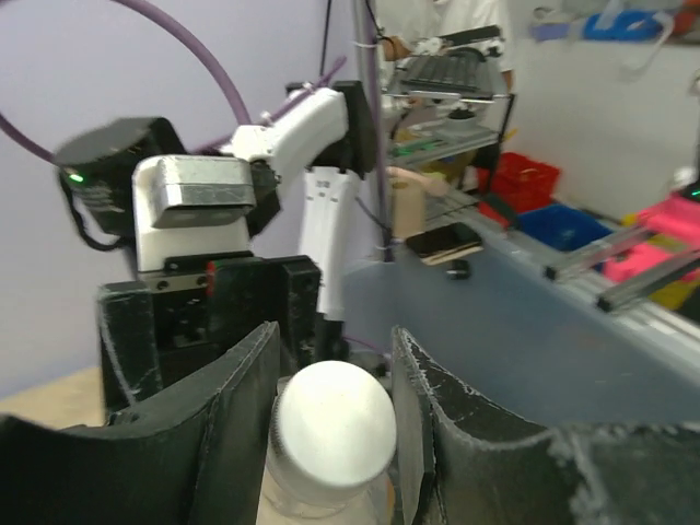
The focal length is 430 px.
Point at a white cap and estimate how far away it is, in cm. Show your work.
Pixel: (334, 423)
Opposite edges: (334, 361), (334, 502)
Apparent size = 502 - 361 = 141 px
Actual size: about 3.9 cm
Distance from the camera = focal length * actual size / apparent size = 430 * 3.9 / 141 = 11.9 cm
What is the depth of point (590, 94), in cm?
230.0
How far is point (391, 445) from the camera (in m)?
0.12
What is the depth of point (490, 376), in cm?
61.6
